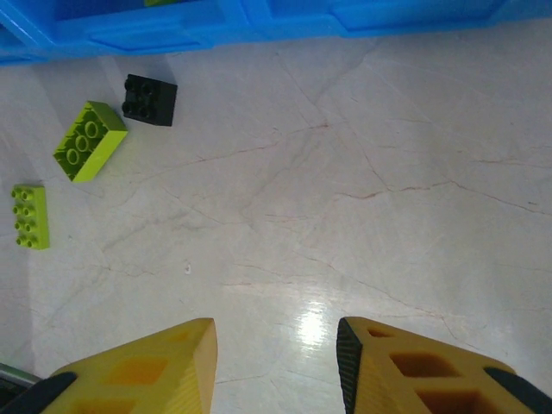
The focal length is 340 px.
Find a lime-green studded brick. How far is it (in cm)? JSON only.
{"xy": [29, 217], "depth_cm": 33.0}
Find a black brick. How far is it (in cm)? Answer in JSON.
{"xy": [150, 99], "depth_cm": 24.4}
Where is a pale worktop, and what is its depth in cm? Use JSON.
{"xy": [388, 216], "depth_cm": 21.5}
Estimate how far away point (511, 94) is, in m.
0.18
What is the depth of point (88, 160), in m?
0.27
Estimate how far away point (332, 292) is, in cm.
23.8
